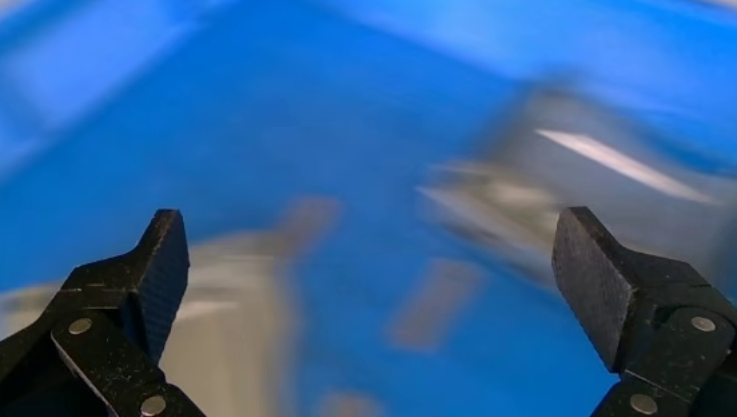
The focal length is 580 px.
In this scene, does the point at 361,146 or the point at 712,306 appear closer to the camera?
the point at 712,306

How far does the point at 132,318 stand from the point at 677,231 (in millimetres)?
252

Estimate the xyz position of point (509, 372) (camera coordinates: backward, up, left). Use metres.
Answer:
(-0.248, -0.068, -0.058)

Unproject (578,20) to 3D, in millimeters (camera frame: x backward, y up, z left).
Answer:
(-306, 98, -109)

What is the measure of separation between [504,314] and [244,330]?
0.117 m

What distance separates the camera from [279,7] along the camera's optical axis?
15.76 inches

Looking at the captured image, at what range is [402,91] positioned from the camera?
0.352 metres

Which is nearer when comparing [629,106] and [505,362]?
[505,362]

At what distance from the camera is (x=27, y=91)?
1.040 feet

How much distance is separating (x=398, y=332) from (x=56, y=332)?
17.7 centimetres

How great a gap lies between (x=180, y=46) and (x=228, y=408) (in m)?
0.249

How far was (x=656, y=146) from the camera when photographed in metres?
0.311

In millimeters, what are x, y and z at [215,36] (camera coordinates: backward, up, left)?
(-388, 118, 105)

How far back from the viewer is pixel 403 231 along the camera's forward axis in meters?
0.294

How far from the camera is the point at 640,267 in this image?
0.128 meters

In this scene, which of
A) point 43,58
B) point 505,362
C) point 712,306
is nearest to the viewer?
point 712,306

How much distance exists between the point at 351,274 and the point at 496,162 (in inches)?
3.95

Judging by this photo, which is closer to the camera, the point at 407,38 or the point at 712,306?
the point at 712,306

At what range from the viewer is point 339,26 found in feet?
1.271

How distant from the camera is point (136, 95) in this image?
0.360 metres

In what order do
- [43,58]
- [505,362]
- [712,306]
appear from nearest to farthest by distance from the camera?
[712,306]
[505,362]
[43,58]

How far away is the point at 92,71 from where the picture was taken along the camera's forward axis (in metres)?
0.345

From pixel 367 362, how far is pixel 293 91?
18.0cm
